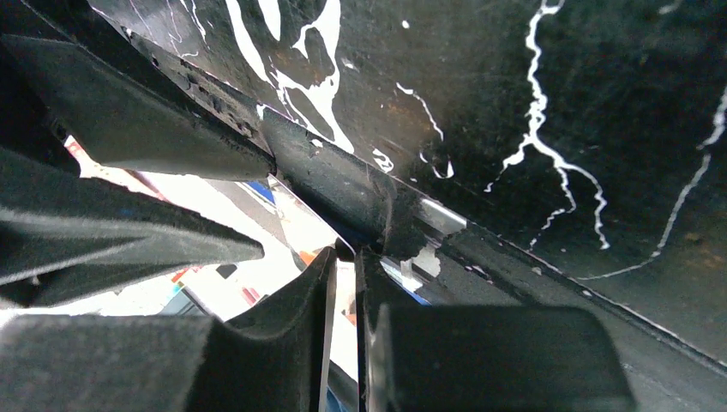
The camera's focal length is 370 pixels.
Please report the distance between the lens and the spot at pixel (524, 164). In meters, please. 0.063 m
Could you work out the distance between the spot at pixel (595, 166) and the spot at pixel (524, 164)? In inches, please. 0.4 in
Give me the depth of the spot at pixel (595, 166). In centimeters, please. 5.5 cm
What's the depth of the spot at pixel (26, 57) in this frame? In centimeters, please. 10.7 cm
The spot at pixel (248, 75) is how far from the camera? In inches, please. 4.3 in
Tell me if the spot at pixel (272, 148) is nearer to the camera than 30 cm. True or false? True
